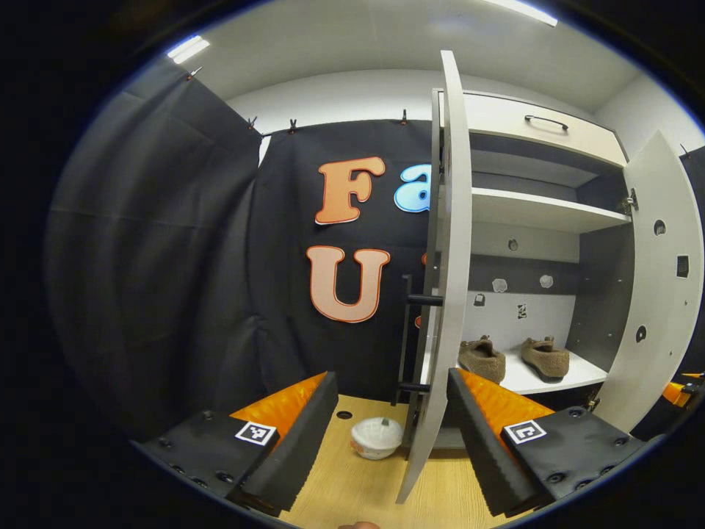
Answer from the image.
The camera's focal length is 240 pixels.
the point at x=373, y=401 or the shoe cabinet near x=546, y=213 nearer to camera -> The shoe cabinet near x=546, y=213.
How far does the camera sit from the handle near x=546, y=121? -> Approximately 327 mm.
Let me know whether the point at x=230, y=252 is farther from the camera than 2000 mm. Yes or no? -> No.
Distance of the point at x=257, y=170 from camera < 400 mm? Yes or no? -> No.
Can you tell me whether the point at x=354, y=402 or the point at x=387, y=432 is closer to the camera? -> The point at x=387, y=432.
